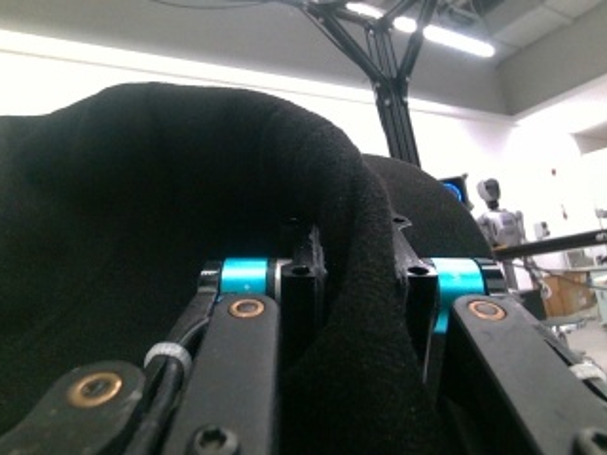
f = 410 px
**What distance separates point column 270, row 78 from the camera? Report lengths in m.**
Approximately 3.489 m.

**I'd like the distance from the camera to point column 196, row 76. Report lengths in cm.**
Estimated at 318.3 cm.

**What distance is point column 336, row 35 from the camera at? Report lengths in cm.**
Maybe 148.0 cm.

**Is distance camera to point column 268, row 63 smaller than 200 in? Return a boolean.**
True

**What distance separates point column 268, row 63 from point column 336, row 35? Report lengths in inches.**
Straight line: 85.9 in.

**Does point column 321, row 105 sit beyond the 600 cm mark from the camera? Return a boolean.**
False

